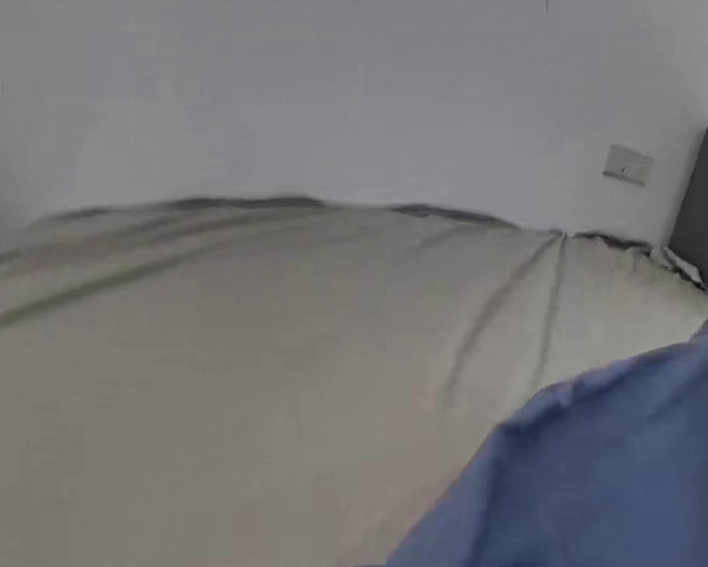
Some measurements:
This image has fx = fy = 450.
Prompt: distance camera the spot at 268,323
a) 0.638 m b) 1.095 m c) 1.878 m
Response: a

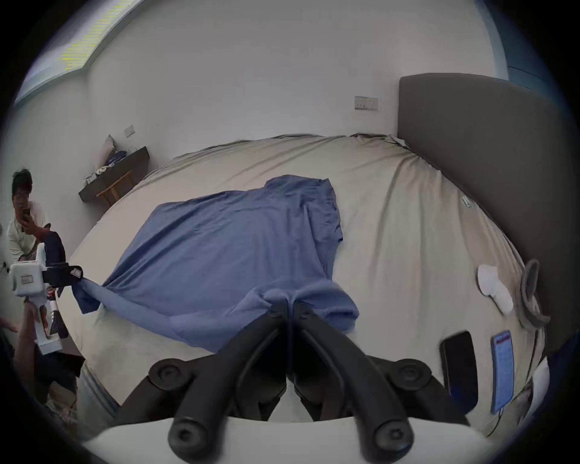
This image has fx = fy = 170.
Prompt: distance camera the spot at 272,92
a) 0.930 m b) 1.933 m
Response: a

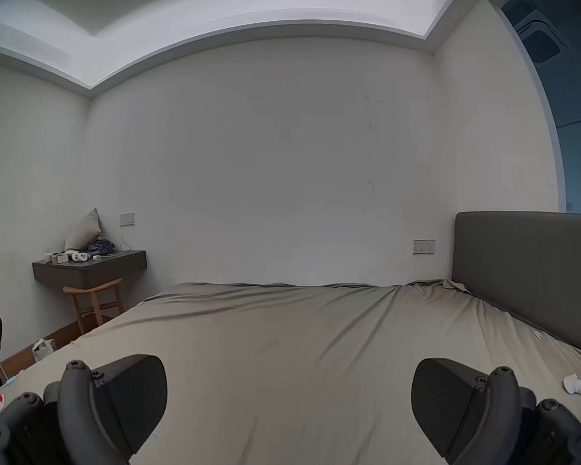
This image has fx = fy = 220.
Prompt: distance camera the spot at 307,142
a) 2.072 m b) 1.328 m
Response: b

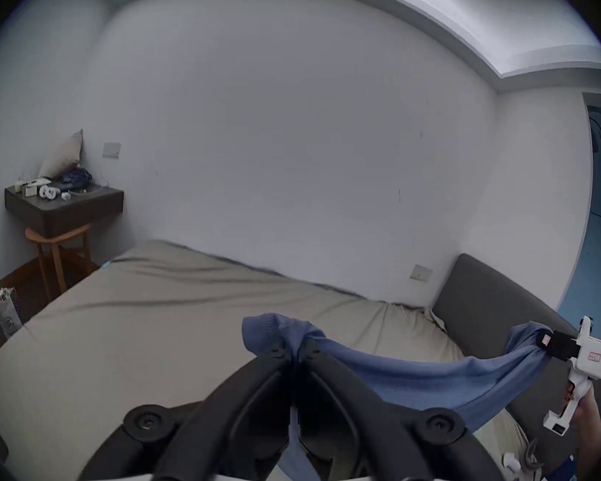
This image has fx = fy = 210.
Prompt: distance camera the spot at 181,87
a) 0.813 m b) 0.484 m
Response: a

